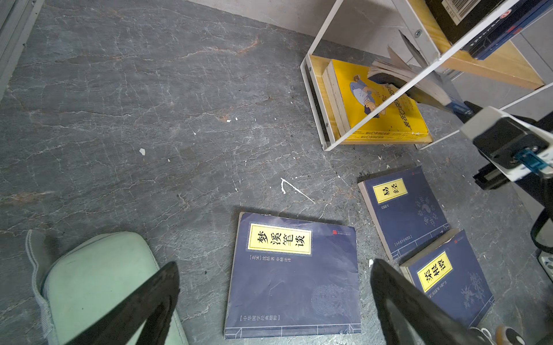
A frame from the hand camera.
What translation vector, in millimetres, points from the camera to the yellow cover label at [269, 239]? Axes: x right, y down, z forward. (-9, 95, 262)
